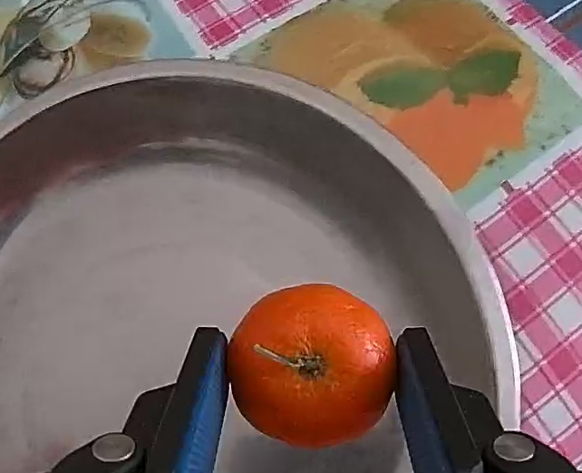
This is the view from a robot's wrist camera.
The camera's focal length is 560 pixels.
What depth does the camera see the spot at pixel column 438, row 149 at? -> 20.5 cm
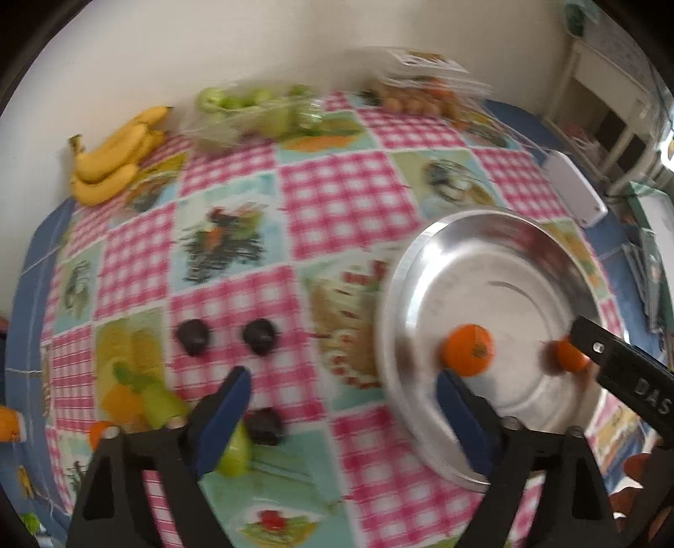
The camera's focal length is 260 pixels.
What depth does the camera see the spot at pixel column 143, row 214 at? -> 23.4 cm
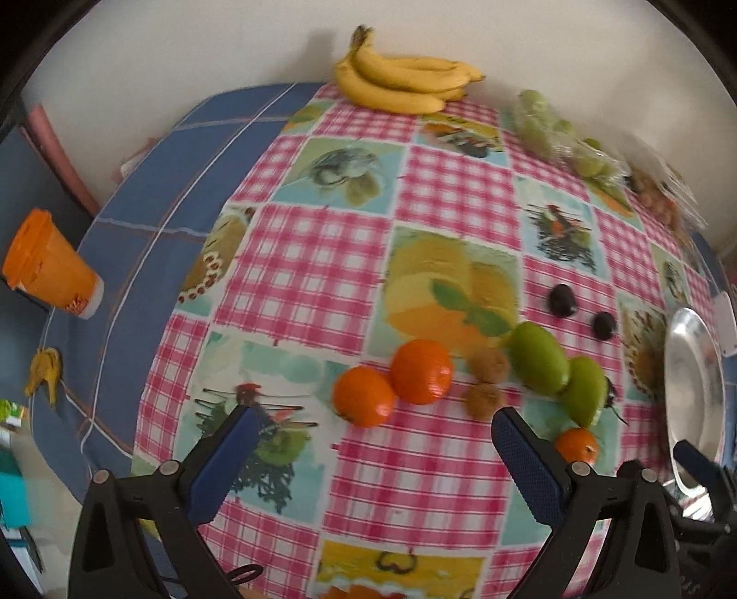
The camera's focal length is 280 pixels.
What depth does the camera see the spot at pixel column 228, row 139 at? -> 29.0 cm
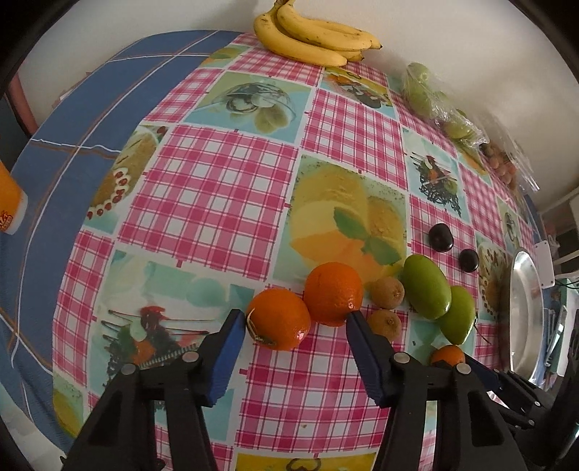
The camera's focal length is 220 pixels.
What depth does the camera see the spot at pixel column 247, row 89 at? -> 19.8 cm
